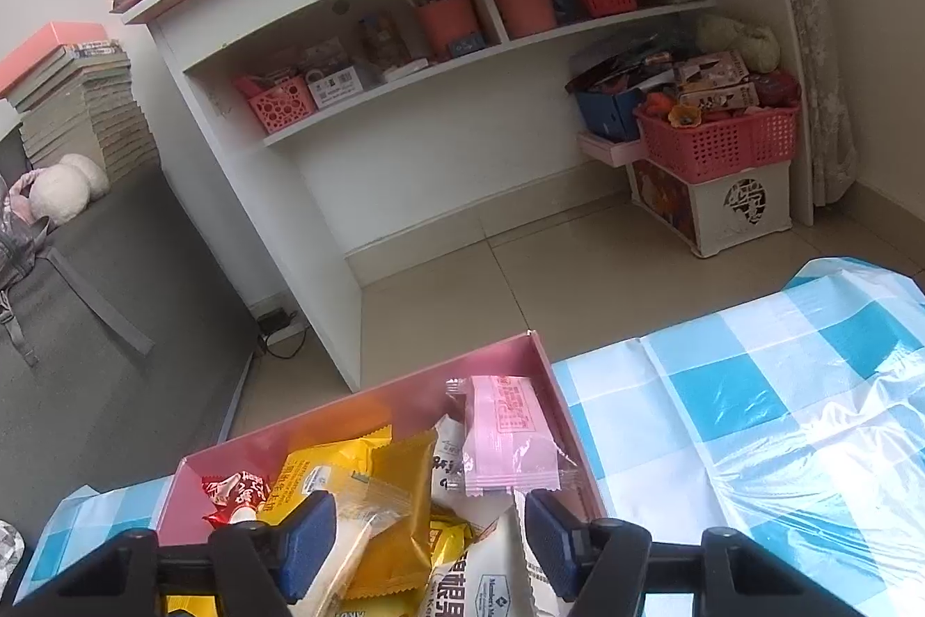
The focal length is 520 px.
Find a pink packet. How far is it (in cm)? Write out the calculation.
Location: (509, 452)
Edge pixels: (466, 436), (549, 430)
Apparent size = sqrt((549 - 466)**2 + (436 - 430)**2) = 83 px
Physical size ~ 3.6 cm
Depth = focal length * physical size / apparent size = 520 * 3.6 / 83 = 22.6 cm
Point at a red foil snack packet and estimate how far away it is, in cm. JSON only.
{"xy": [238, 496], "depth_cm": 29.4}
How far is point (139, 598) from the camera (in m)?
0.064
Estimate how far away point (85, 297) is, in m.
0.625
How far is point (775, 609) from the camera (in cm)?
5.7
